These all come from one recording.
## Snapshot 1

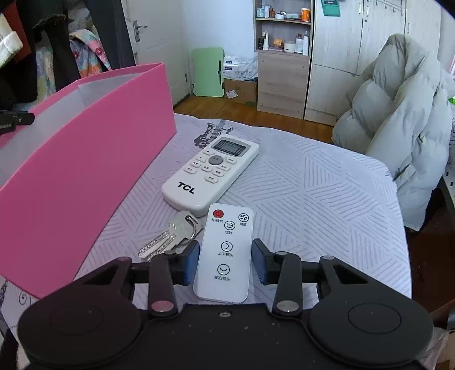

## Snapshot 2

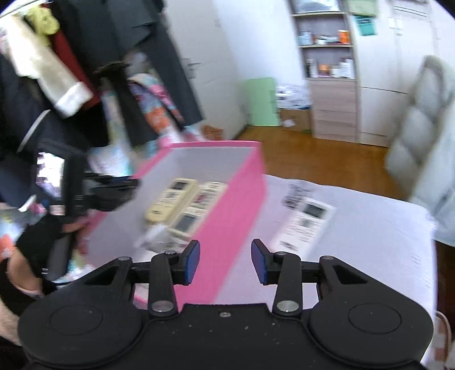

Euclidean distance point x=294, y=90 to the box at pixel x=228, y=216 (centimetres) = 202.6
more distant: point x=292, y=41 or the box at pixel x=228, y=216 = point x=292, y=41
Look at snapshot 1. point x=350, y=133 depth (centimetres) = 70.8
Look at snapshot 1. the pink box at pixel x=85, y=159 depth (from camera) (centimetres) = 15.2
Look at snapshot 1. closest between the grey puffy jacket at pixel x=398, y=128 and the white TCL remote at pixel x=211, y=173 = white TCL remote
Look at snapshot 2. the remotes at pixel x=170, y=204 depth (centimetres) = 39.7
